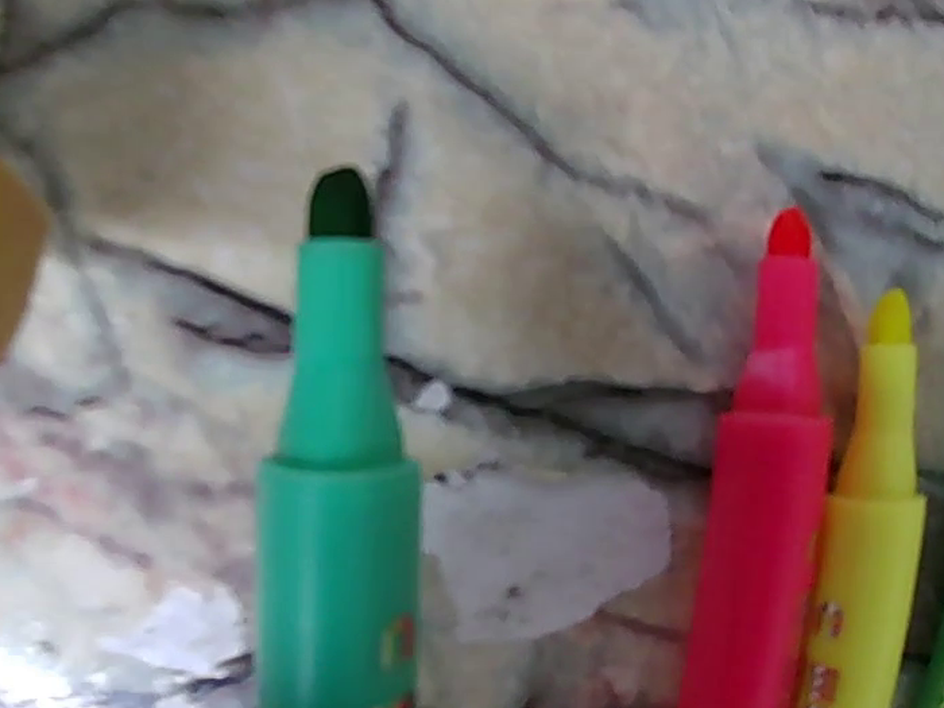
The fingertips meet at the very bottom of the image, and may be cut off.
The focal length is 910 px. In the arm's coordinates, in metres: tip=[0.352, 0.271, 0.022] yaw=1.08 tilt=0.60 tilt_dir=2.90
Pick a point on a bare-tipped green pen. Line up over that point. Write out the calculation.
Bare-tipped green pen: pixel (336, 445)
Where the gripper would land: (358, 703)
Error right in the image: about 0.001 m
Error up in the image: about 0.031 m
Image right, in the arm's axes = (cos(yaw), sin(yaw)) = (cos(1.08), sin(1.08)) = (0.471, 0.882)
Image up, in the arm's axes = (-sin(yaw), cos(yaw)) = (-0.882, 0.471)
Move = error right * image right + error up * image up = 0.001 * (0.471, 0.882) + 0.031 * (-0.882, 0.471) = (-0.027, 0.015) m
Target = tip + move = (0.352, 0.271) + (-0.027, 0.015) = (0.325, 0.286) m
Distance to move = sqrt((-0.027)^2 + 0.015^2) = 0.031 m
Lined up already (within 0.02 m)? 0.031 >= 0.02, so no
